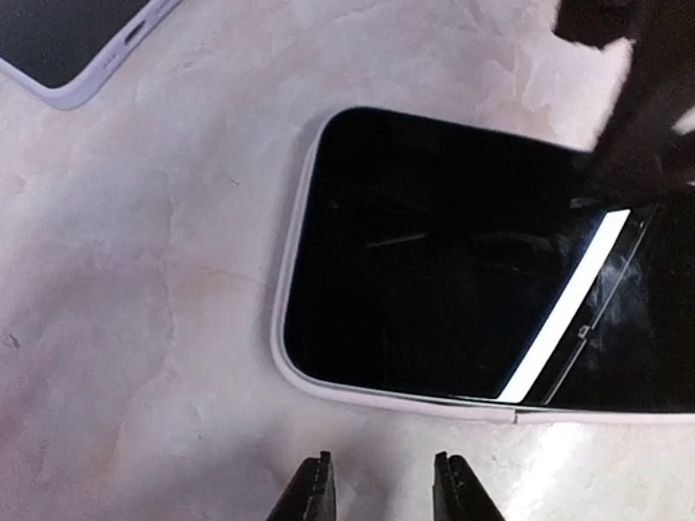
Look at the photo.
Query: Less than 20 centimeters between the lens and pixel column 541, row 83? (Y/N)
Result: Y
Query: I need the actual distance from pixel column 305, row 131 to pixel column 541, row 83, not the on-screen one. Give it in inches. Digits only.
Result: 3.3
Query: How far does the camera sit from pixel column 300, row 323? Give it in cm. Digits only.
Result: 11.9
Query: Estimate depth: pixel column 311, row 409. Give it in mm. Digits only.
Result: 120
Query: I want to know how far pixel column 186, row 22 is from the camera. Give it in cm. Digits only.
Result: 15.4
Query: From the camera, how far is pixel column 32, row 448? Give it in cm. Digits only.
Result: 11.5
